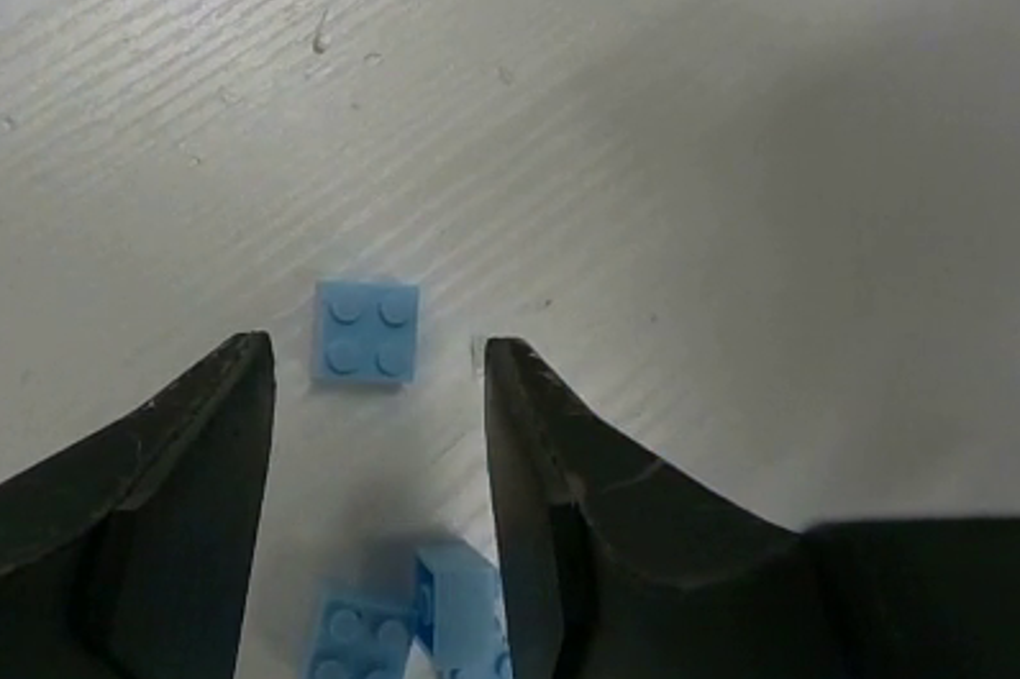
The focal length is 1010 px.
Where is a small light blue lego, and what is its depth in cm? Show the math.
Pixel: (365, 344)
Edges: (317, 331), (417, 335)
Span in the image = √((417 − 317)² + (335 − 331)²) = 100 px
Physical span ≈ 1.7 cm
Distance from the camera = focal length × physical span ÷ span in the image = 1010 × 1.7 ÷ 100 = 17.2 cm
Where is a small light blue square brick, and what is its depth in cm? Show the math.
Pixel: (457, 582)
Edges: (452, 541), (463, 666)
Span in the image = √((463 − 452)² + (666 − 541)²) = 125 px
Physical span ≈ 2.0 cm
Distance from the camera = focal length × physical span ÷ span in the image = 1010 × 2.0 ÷ 125 = 16.2 cm
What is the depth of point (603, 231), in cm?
18.2
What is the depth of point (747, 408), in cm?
18.6
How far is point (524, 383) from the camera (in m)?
0.119
